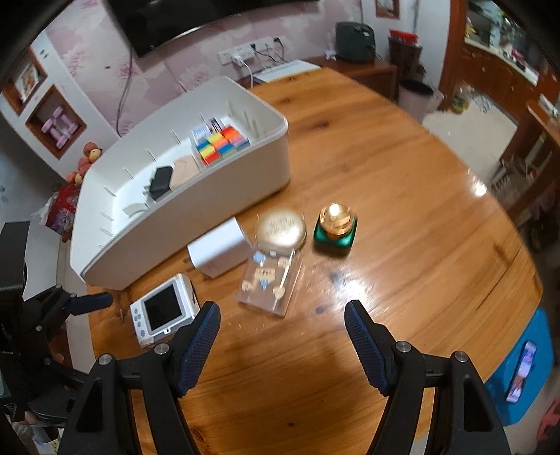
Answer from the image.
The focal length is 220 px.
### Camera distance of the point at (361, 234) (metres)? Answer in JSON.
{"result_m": 0.214}

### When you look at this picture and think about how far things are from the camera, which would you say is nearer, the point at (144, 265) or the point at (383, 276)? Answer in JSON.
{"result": "point at (383, 276)"}

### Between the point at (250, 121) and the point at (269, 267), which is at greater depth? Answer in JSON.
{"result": "point at (250, 121)"}

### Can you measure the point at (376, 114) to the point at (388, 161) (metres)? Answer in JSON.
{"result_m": 0.117}

